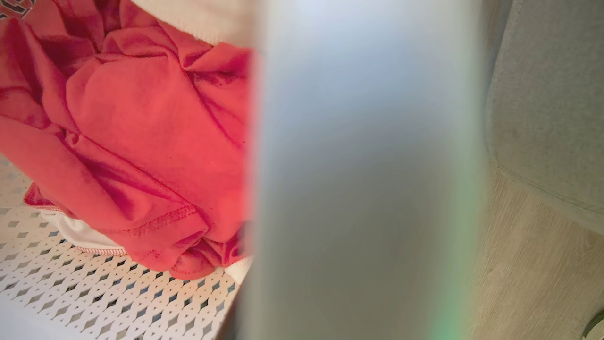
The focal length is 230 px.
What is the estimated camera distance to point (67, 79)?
11.33 inches
